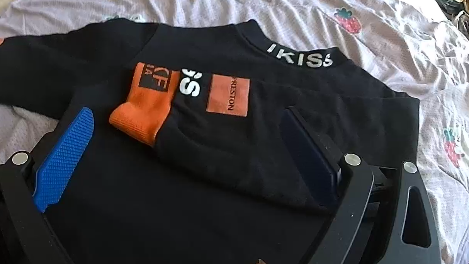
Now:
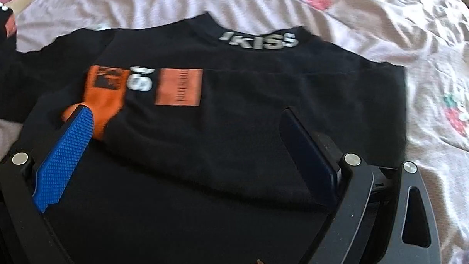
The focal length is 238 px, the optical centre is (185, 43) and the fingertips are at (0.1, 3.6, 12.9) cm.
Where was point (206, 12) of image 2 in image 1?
[251, 20]
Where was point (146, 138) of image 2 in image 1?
[199, 145]
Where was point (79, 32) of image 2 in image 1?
[116, 22]
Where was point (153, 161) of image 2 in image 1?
[206, 169]
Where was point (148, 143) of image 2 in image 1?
[201, 151]
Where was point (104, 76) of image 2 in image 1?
[151, 76]
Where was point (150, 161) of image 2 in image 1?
[202, 169]
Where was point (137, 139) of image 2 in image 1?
[191, 146]
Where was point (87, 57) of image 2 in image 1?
[126, 50]
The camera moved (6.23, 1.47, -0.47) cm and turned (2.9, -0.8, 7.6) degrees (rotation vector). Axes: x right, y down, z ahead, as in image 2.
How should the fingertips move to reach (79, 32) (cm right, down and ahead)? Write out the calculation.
Match in image 1: (116, 22)
Lens distortion: too large to triangulate
Estimated depth ≈ 31.7 cm
Right of the camera ≈ -15.3 cm
Down from the camera ≈ -1.6 cm
Offset = (right, down, depth) − fingertips = (-15.3, -1.6, 31.7) − (0.1, 3.6, 12.9) = (-15.4, -5.2, 18.8) cm
Is that point where the fingertips would close? no
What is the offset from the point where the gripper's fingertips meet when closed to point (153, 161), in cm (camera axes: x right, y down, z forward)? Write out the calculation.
Match in image 1: (206, 169)
Lens distortion: too large to triangulate
Estimated depth ≈ 17.2 cm
Right of the camera ≈ -2.6 cm
Down from the camera ≈ 9.4 cm
Offset = (right, down, depth) − fingertips = (-2.6, 9.4, 17.2) − (0.1, 3.6, 12.9) = (-2.7, 5.8, 4.3) cm
Is that point where the fingertips would close? no
